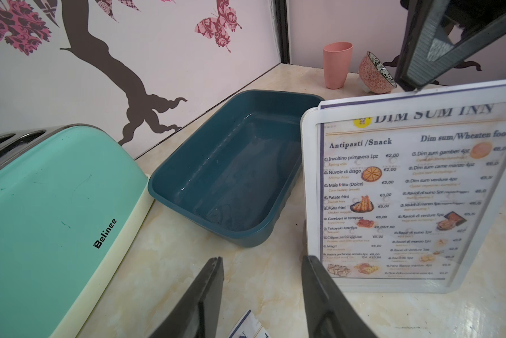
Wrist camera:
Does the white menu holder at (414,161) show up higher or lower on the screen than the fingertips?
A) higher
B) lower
A
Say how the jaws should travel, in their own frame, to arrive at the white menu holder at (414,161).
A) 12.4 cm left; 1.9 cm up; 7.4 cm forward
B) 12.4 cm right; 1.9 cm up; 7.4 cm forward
B
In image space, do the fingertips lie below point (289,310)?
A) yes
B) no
B
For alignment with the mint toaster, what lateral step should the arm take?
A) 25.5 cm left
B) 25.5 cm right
A
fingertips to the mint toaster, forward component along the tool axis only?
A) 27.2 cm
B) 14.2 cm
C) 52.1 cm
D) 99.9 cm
B
